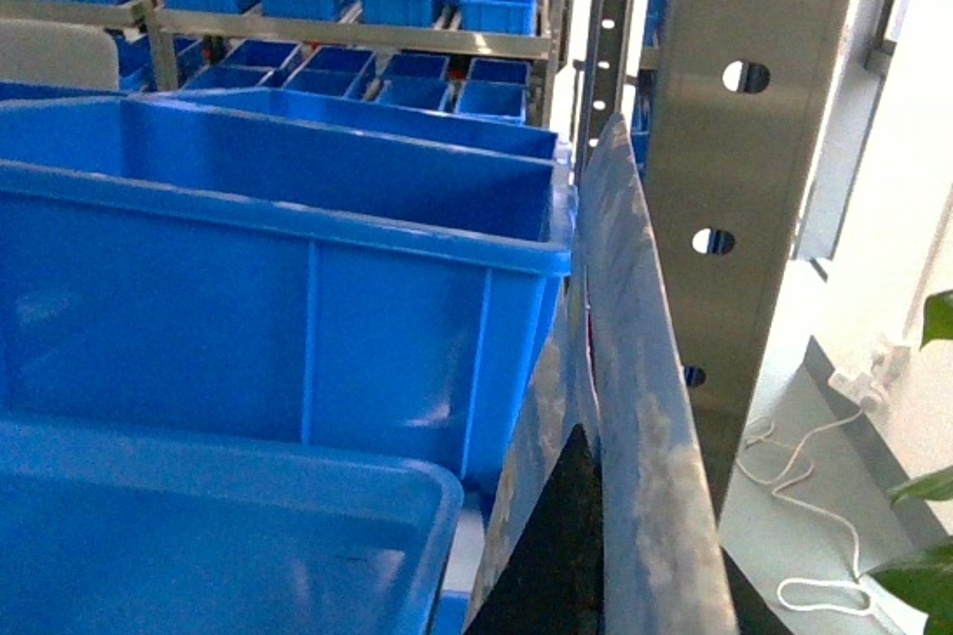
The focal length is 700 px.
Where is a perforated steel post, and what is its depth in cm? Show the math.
Pixel: (753, 114)
Edges: (650, 147), (807, 182)
Size in pixels = sqrt((807 - 650)**2 + (182 - 147)**2) = 161 px
Real size ~ 4.8 cm
Distance = focal length * real size / size in pixels = 700 * 4.8 / 161 = 20.9 cm
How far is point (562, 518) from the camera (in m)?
0.075
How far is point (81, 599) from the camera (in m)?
0.343
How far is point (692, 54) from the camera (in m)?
0.193
